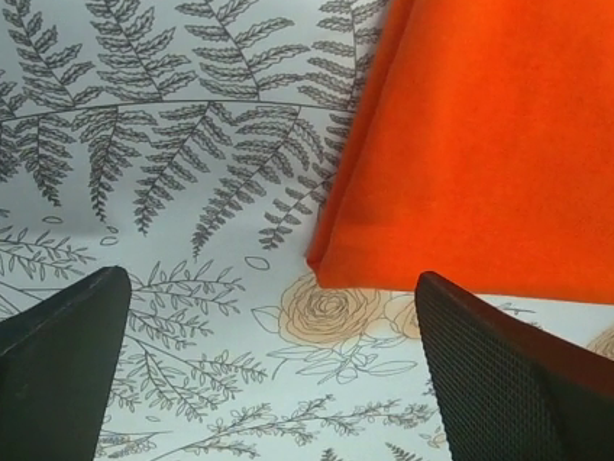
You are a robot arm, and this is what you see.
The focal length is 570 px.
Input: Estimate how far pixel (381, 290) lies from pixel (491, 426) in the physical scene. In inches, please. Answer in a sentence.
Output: The actual distance between pixel (491, 426) and pixel (381, 290) is close to 4 in.
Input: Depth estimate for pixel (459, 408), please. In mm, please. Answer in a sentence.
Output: The distance from the camera to pixel (459, 408) is 116 mm.
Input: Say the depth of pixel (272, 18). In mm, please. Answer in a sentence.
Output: Pixel (272, 18) lies at roughly 135 mm from the camera.
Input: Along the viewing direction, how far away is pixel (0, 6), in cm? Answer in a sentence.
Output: Pixel (0, 6) sits 12 cm from the camera.
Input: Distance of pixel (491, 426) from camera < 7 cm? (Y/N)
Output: N
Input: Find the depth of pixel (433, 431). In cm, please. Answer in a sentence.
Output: The z-distance from the camera to pixel (433, 431) is 27 cm.
